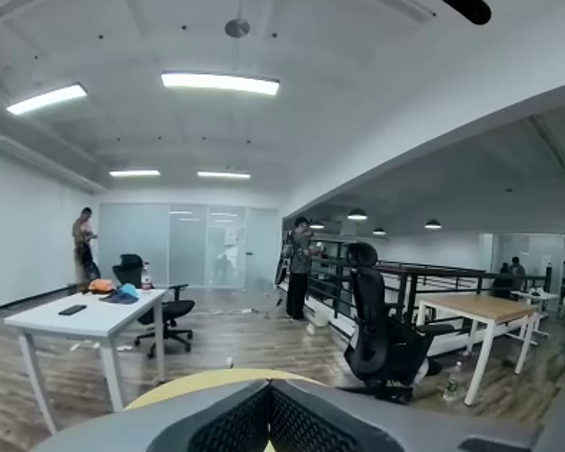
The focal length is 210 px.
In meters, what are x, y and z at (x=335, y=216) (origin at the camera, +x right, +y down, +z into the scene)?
(1.688, -0.321, 6.967)

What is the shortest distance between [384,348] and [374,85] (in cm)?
296.9

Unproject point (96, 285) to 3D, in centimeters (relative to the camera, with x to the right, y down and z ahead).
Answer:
(-129.2, 35.4, 116.8)

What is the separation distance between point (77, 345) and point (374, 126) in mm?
4272

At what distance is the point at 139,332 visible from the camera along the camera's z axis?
7.171 feet

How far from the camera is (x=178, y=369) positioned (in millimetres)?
1534

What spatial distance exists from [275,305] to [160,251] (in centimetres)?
346.2

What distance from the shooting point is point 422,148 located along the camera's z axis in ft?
6.147

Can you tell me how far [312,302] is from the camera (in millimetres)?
4073

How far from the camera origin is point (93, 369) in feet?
4.034

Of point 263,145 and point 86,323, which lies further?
point 263,145

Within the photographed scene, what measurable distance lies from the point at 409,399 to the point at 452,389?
38.9 centimetres

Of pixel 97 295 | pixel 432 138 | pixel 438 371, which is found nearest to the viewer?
pixel 438 371

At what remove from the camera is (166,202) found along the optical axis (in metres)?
5.501

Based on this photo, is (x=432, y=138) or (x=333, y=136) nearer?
(x=432, y=138)

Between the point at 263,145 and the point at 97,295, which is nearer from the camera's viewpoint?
the point at 97,295

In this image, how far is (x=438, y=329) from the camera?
38.17 inches

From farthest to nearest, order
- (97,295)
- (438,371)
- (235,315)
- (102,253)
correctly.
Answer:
(102,253)
(235,315)
(97,295)
(438,371)

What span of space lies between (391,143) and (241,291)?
484.3cm

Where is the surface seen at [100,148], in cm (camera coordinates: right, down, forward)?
(-453.5, -222.9, 455.2)

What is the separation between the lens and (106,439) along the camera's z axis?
4.1cm

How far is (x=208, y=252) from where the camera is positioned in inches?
222.40

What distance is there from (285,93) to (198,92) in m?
1.423
